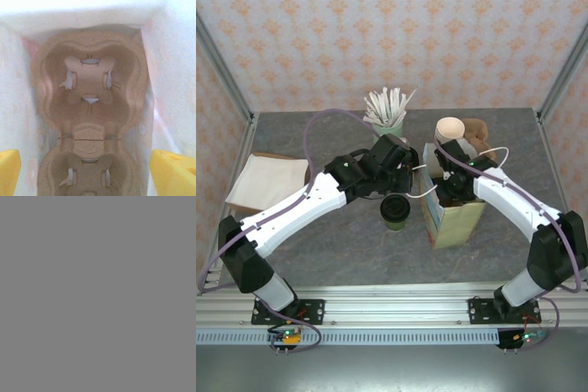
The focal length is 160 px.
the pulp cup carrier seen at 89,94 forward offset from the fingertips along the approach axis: 104 mm.
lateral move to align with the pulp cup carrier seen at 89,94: 5 mm to the right.
